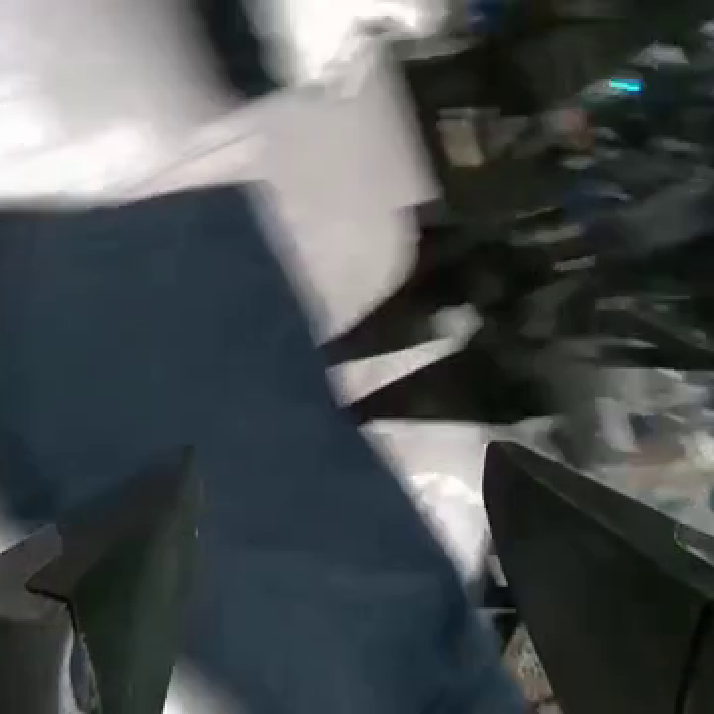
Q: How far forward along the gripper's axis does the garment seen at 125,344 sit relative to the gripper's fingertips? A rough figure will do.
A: 6 inches.
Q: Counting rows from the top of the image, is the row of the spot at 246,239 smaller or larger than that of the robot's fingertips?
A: Smaller.
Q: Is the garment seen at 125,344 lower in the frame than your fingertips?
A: No.
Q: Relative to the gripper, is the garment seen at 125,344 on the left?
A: Yes.
